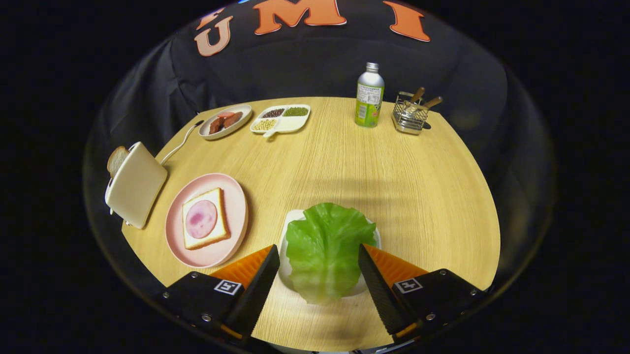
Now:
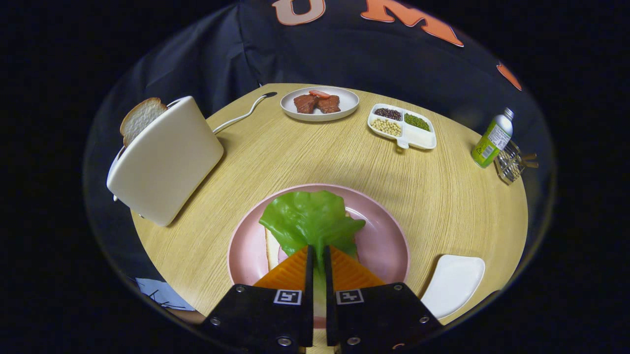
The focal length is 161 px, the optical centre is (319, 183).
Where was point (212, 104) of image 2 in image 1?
[163, 138]
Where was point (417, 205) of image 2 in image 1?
[274, 174]
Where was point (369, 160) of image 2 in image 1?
[246, 153]
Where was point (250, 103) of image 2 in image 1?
[184, 134]
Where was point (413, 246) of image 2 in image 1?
[268, 204]
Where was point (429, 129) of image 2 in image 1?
[305, 113]
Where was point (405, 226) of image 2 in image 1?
[261, 191]
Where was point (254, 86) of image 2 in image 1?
[192, 116]
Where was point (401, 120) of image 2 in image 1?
[281, 115]
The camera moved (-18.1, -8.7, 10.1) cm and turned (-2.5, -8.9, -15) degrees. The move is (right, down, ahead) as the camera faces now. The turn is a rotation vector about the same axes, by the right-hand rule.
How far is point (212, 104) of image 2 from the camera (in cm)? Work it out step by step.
Match in image 1: (163, 138)
Lens distortion: too large to triangulate
Depth by eye ~ 67.8 cm
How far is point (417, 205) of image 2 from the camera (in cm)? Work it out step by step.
Match in image 1: (274, 174)
Lens distortion: too large to triangulate
Depth by eye ~ 21.5 cm
